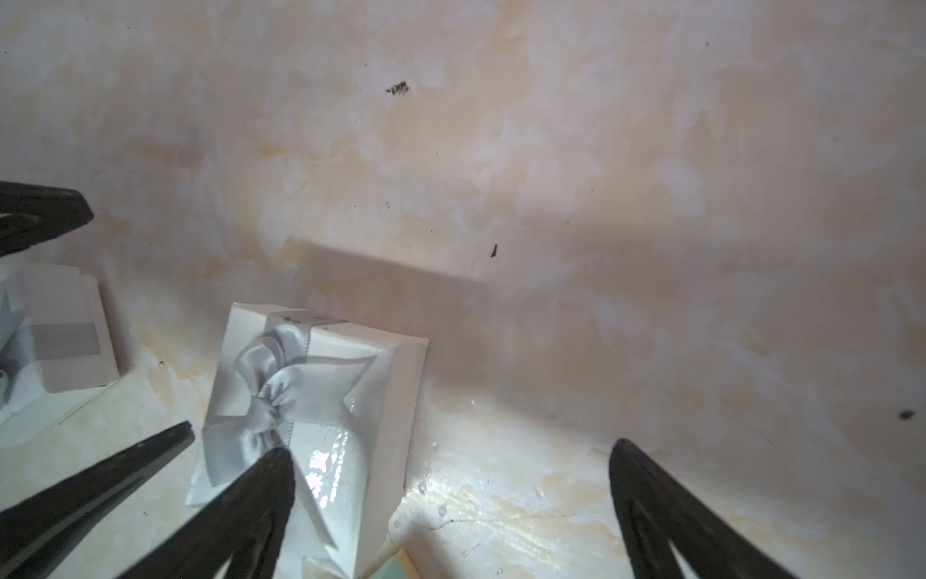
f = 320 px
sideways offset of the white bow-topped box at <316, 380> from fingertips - left 51 mm
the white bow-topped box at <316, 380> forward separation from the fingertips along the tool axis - 30 mm
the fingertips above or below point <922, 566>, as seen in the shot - above
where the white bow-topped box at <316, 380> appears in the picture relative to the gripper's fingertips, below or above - above
